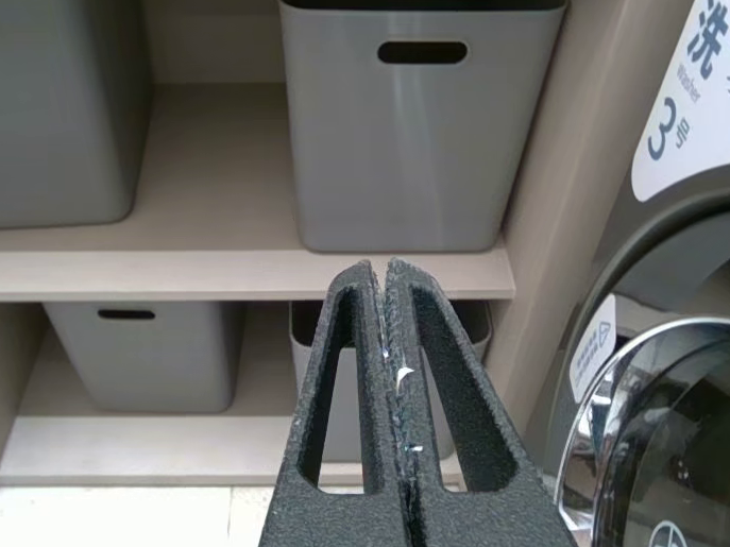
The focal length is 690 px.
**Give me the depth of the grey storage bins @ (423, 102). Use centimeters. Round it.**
about 67 cm

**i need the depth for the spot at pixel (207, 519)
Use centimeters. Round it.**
about 104 cm

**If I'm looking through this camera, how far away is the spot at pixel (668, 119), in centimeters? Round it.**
about 46 cm

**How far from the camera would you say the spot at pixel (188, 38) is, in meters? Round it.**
about 1.02 m

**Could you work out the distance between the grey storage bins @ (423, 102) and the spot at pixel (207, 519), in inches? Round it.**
about 28 in

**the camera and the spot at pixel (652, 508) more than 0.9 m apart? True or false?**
false

